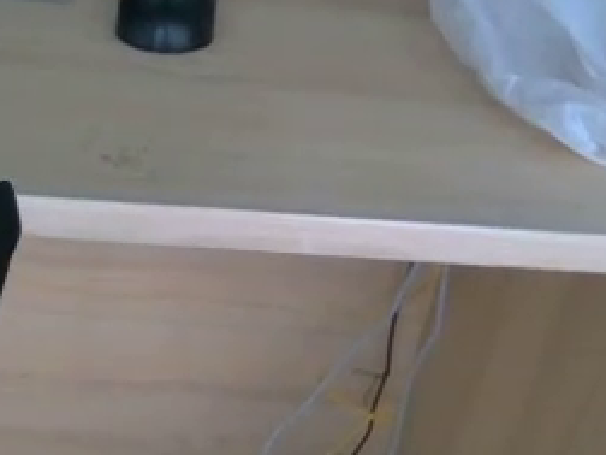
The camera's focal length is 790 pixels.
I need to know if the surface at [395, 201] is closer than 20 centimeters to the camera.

no

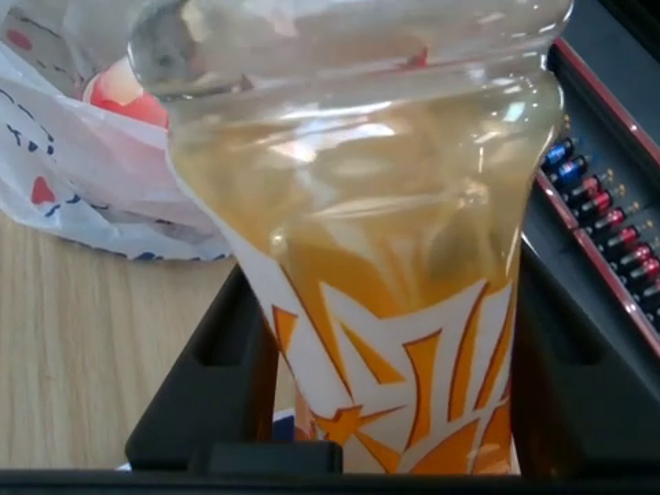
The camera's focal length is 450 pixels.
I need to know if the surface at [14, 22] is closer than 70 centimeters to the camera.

yes

